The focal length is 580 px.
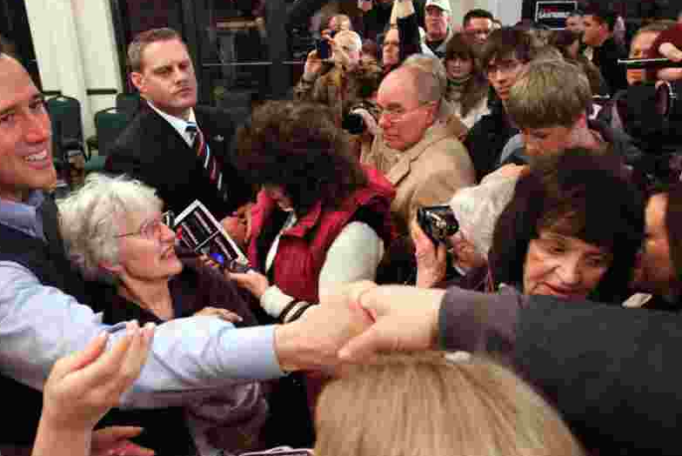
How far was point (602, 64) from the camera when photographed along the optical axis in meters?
4.81

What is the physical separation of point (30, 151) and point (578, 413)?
1184mm

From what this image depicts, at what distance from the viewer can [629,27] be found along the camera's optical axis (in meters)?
7.79

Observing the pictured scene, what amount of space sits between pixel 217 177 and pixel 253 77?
5664 mm

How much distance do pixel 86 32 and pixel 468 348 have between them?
7.40 meters

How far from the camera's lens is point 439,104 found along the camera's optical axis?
248cm

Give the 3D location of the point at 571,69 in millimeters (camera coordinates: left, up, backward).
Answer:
(-735, 505, -1895)

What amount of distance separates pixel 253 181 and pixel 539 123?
940 mm

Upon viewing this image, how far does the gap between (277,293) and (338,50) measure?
2405 millimetres

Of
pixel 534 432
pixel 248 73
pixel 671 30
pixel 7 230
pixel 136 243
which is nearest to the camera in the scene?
pixel 534 432

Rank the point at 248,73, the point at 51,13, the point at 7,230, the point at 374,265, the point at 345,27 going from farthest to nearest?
the point at 248,73 → the point at 51,13 → the point at 345,27 → the point at 374,265 → the point at 7,230

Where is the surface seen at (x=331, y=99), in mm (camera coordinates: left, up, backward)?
(56, 753, -3440)

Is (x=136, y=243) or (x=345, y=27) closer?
(x=136, y=243)

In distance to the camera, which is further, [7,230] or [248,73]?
[248,73]

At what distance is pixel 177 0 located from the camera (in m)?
7.47

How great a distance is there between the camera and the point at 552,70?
1.88 metres

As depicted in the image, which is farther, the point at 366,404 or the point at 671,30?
the point at 671,30

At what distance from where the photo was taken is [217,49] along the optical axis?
25.9 feet

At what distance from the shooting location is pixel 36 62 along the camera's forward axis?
6934 mm

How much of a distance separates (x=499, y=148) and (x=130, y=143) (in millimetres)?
1626

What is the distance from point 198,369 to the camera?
3.48 ft

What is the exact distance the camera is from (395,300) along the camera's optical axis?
92 cm

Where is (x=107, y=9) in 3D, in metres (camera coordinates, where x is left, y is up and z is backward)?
(2.79, 2.61, -6.91)
